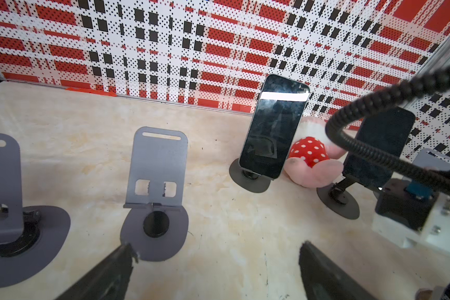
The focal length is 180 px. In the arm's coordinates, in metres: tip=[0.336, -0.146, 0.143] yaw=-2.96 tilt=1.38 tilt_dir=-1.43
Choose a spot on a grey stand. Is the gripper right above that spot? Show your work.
Grey stand: pixel (157, 173)
Going straight down, the gripper lands: below the image
Gap right in the image ≈ -0.053 m
Gap up in the image ≈ 0.097 m
Image right, in the arm's axes = (cos(yaw), sin(yaw)) = (cos(-2.96), sin(-2.96)) = (-0.984, -0.181)
Image up, in the arm's axes = (-sin(yaw), cos(yaw)) = (0.181, -0.984)
Move = gap right * image right + gap up * image up = -0.053 * (-0.984, -0.181) + 0.097 * (0.181, -0.984) = (0.070, -0.086) m
Target = tip + move = (0.336, -0.146) + (0.070, -0.086) = (0.406, -0.232) m
Length of the move = sqrt(0.070^2 + (-0.086)^2) = 0.111 m
Lined up (within 0.02 m)? 0.111 >= 0.02, so no
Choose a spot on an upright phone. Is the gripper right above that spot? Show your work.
Upright phone: pixel (273, 129)
Going straight down, the gripper lands: below the image
Gap right in the image ≈ 0.101 m
Gap up in the image ≈ 0.198 m
Image right, in the arm's axes = (cos(yaw), sin(yaw)) = (cos(-2.96), sin(-2.96)) = (-0.984, -0.181)
Image up, in the arm's axes = (-sin(yaw), cos(yaw)) = (0.181, -0.984)
Move = gap right * image right + gap up * image up = 0.101 * (-0.984, -0.181) + 0.198 * (0.181, -0.984) = (-0.064, -0.213) m
Target = tip + move = (0.336, -0.146) + (-0.064, -0.213) = (0.272, -0.359) m
Length of the move = sqrt((-0.064)^2 + (-0.213)^2) = 0.222 m
Lined up (within 0.02 m)? 0.222 >= 0.02, so no
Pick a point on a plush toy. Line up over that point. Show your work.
Plush toy: pixel (308, 151)
Going straight down, the gripper lands: below the image
Gap right in the image ≈ 0.204 m
Gap up in the image ≈ 0.229 m
Image right, in the arm's axes = (cos(yaw), sin(yaw)) = (cos(-2.96), sin(-2.96)) = (-0.984, -0.181)
Image up, in the arm's axes = (-sin(yaw), cos(yaw)) = (0.181, -0.984)
Move = gap right * image right + gap up * image up = 0.204 * (-0.984, -0.181) + 0.229 * (0.181, -0.984) = (-0.159, -0.262) m
Target = tip + move = (0.336, -0.146) + (-0.159, -0.262) = (0.177, -0.408) m
Length of the move = sqrt((-0.159)^2 + (-0.262)^2) = 0.306 m
Already lined up (within 0.02 m)? 0.306 >= 0.02, so no
